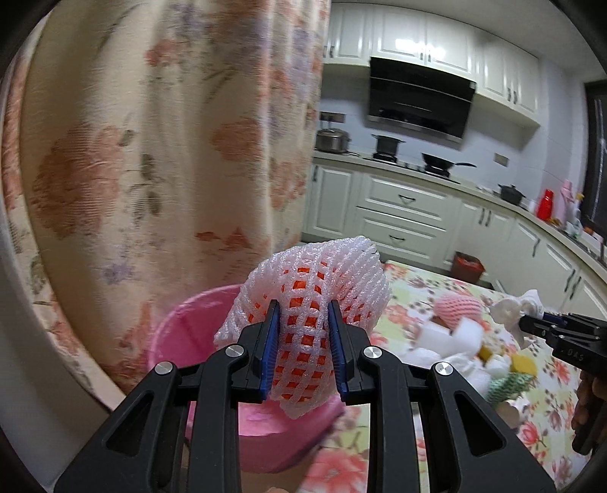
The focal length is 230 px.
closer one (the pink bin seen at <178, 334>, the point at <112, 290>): the point at <112, 290>
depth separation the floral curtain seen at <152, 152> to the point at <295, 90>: 20.8cm
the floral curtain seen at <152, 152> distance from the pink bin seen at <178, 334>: 23.1cm
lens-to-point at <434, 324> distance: 39.2cm
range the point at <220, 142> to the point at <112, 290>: 22.9cm
